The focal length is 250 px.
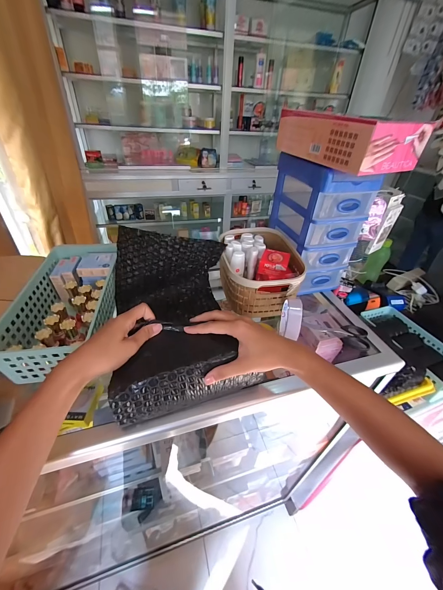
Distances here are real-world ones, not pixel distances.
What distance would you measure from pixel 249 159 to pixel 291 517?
2254 millimetres

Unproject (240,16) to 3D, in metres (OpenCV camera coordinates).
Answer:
(0.115, -1.654, 1.454)

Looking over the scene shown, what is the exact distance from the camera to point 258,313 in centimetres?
49.8

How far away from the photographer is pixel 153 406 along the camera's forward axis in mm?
321

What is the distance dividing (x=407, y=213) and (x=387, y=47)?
123.5 centimetres

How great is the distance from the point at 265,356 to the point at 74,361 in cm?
22.5

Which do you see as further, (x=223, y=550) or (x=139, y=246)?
(x=223, y=550)

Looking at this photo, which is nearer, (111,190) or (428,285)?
(428,285)

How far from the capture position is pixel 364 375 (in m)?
0.504

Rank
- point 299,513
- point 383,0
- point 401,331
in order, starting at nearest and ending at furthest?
point 401,331
point 299,513
point 383,0

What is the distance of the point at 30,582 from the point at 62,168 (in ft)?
5.436

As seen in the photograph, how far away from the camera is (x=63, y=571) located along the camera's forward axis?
2.790 ft

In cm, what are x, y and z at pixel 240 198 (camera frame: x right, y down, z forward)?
(14.0, -71.7, 182.8)

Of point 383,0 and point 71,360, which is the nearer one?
point 71,360

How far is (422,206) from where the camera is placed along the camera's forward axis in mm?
2070

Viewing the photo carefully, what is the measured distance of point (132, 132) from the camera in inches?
67.13

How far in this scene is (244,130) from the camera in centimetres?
177.5

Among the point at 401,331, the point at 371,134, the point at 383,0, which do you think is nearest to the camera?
the point at 371,134

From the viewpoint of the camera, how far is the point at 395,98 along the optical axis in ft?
6.293

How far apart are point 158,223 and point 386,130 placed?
1.622m

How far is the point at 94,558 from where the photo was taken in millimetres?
928

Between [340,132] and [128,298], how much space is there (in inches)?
18.52

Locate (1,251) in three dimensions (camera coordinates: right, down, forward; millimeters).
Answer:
(-612, -123, 683)
